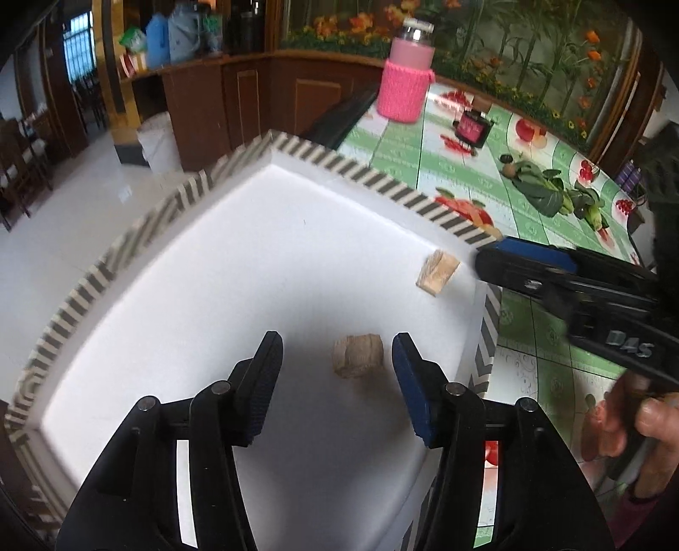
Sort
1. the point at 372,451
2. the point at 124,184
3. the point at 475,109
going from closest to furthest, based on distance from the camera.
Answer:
the point at 372,451 → the point at 475,109 → the point at 124,184

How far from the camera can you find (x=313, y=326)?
155 millimetres

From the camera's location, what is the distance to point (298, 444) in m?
0.116

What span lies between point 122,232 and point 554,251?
168.5cm

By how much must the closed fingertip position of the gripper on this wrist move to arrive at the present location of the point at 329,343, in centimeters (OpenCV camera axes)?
(-0.4, 0.4, 2.0)

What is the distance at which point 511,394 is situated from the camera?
14.7cm

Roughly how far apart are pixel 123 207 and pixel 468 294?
1.827m

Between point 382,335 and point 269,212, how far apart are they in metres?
0.126

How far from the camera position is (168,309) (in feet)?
0.459

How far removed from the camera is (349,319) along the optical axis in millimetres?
162

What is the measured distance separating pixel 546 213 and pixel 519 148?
244mm

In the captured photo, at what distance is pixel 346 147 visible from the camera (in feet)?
0.962

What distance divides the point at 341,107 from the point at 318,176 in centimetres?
25.8

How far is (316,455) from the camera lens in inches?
4.47

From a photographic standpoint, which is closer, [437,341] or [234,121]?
[437,341]

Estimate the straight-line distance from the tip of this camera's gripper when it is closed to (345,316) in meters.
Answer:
0.034

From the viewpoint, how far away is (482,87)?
843mm

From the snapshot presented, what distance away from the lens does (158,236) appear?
0.471ft

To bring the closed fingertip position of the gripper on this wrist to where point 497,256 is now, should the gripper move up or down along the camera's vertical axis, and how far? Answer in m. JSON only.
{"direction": "up", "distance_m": 0.046}

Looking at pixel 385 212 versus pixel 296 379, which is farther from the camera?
pixel 385 212

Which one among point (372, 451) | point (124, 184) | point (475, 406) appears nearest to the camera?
point (475, 406)

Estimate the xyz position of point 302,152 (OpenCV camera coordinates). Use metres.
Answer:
(-0.030, -0.109, 0.211)

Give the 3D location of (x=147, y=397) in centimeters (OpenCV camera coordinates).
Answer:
(-6.4, 4.1, 6.4)

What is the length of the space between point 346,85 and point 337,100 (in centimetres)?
9.8

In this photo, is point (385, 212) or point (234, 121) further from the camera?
point (234, 121)

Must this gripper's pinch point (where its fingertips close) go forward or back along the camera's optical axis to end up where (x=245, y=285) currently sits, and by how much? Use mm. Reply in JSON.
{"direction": "forward", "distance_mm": 30}

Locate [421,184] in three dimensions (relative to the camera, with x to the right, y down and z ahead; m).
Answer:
(0.097, -0.105, 0.274)
